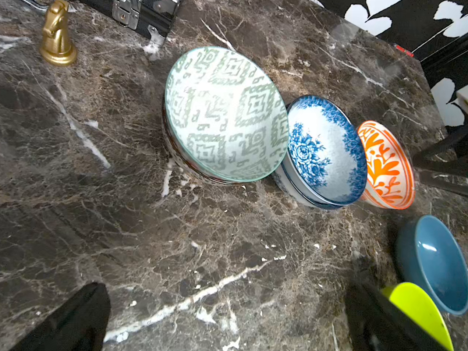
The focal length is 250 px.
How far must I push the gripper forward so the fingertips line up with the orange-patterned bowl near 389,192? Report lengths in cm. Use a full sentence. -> Counting only the direction the gripper points, the orange-patterned bowl near 389,192 is ahead of the jaw tips by 20.7 centimetres.
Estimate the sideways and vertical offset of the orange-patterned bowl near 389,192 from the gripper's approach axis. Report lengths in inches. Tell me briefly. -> It's 8.4 inches to the right and 4.0 inches down.
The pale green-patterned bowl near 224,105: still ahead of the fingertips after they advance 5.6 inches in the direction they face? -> yep
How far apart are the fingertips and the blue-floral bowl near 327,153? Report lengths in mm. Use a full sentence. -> The separation between the fingertips and the blue-floral bowl near 327,153 measures 253 millimetres.
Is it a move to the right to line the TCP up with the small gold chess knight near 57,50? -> nope
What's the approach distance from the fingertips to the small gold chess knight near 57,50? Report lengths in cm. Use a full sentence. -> Ignoring sideways offset, the small gold chess knight near 57,50 is ahead of the fingertips along the gripper's pointing direction by 16.8 centimetres.
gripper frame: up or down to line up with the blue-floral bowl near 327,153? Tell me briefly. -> You'd move down.
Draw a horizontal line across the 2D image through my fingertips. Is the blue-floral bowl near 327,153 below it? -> Nope.
